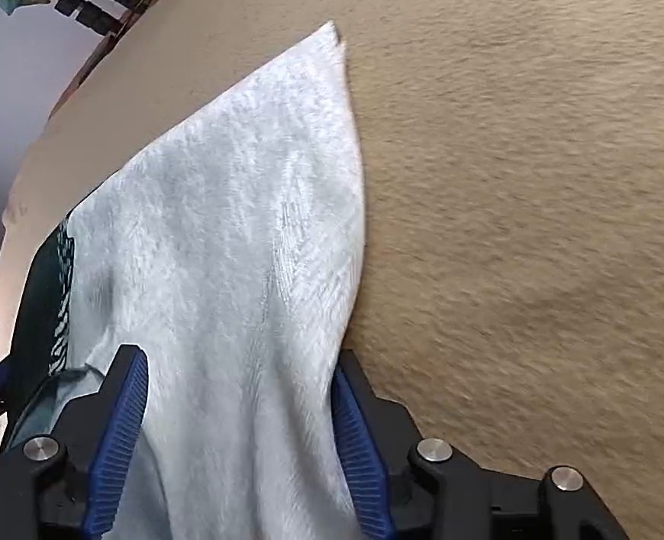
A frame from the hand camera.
Measure how far the spot at 307,213 and the spot at 114,409 are from each other.
(1) 0.08 m
(2) 0.04 m
Answer: 1
distance from camera to the spot at 494,220?
(1) 0.11 m
(2) 0.07 m
Answer: 1
Please give distance of the spot at 370,249 from the spot at 494,220.
(1) 0.04 m
(2) 0.02 m
Answer: 1
Is the spot at 307,213 nearer to the camera than the spot at 114,409, or the other way round?
(1) the spot at 114,409
(2) the spot at 307,213
Answer: 1
What distance separates the spot at 604,196 from the camera?
(1) 0.30 m
(2) 0.54 m
(3) 0.09 m
(4) 0.16 m
Answer: 3
